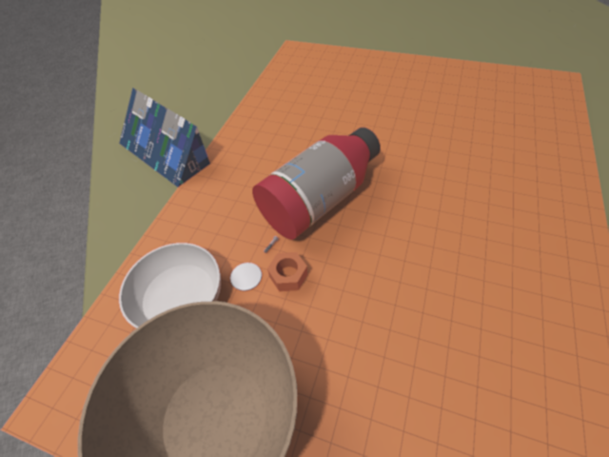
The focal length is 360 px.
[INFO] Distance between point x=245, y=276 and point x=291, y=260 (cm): 3.8 cm
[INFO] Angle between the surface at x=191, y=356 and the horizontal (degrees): 51 deg
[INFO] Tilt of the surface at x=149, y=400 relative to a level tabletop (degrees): 52 deg
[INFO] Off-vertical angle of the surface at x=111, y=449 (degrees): 20 deg
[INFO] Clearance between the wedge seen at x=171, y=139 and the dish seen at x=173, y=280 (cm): 8.3 cm
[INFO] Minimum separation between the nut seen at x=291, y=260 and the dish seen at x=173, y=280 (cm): 3.4 cm
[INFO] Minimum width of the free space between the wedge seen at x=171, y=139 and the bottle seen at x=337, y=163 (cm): 8.5 cm
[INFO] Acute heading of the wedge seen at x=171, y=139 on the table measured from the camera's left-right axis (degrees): 41 deg
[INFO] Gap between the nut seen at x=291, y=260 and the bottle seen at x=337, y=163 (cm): 1.2 cm
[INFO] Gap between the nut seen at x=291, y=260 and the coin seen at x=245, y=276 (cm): 0.6 cm
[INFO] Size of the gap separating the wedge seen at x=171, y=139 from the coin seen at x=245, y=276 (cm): 11.2 cm
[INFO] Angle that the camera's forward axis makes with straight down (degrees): 37 deg
